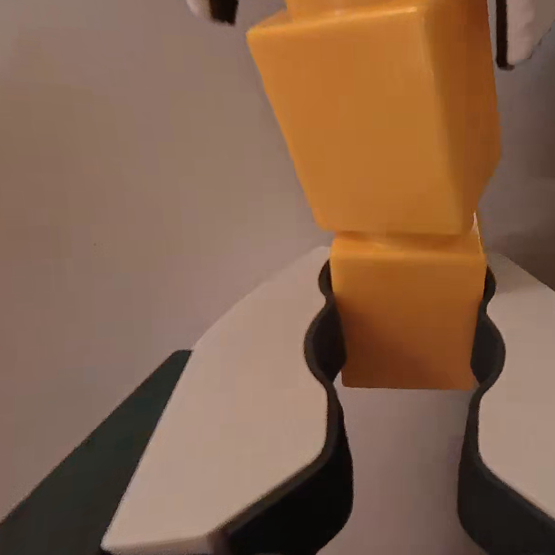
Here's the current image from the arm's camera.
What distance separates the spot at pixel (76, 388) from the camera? 0.262 m.
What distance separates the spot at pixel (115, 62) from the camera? 0.310 m.
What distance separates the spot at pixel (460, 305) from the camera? 0.101 m.
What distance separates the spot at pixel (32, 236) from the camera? 0.303 m.
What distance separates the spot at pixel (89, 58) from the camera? 0.320 m.
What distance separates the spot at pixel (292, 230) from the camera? 0.228 m.
